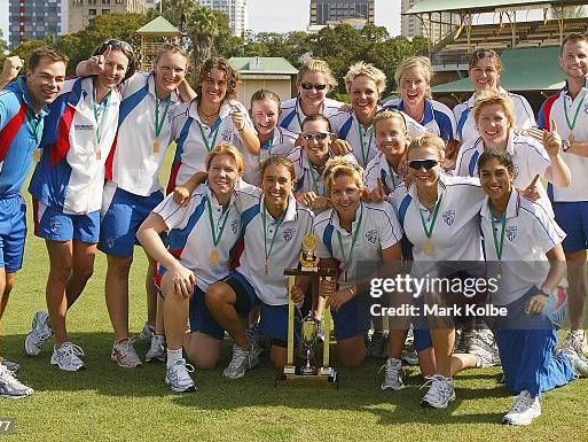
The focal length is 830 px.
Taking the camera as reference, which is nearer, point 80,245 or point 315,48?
point 80,245

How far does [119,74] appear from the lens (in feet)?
17.7

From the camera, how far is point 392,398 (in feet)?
15.8

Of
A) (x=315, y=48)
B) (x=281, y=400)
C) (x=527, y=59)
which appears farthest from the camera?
(x=315, y=48)

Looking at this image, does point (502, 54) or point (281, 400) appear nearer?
point (281, 400)

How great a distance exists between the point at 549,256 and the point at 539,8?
175 ft

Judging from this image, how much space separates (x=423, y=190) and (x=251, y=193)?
1144 mm

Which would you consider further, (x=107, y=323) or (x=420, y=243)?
(x=107, y=323)

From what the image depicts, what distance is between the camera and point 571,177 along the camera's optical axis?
573 cm

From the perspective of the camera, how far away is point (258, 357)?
561 cm

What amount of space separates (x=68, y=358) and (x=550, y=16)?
55.0 meters

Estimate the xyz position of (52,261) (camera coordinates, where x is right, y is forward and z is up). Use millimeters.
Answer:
(-1562, 5358, -259)

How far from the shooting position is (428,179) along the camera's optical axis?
4.75 metres

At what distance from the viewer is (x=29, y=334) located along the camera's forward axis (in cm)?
565

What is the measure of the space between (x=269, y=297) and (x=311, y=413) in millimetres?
1087

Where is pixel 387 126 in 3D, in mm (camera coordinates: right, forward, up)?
(593, 5235, 593)

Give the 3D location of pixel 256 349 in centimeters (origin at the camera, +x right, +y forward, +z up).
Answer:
(-25, 556, -86)

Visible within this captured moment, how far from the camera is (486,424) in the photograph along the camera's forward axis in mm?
4384

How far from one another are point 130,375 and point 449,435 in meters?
2.10

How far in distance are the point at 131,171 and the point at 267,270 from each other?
113cm

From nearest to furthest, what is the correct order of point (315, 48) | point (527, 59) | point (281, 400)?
point (281, 400)
point (527, 59)
point (315, 48)

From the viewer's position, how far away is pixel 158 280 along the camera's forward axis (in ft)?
18.7

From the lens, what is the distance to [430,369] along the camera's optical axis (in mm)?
5020
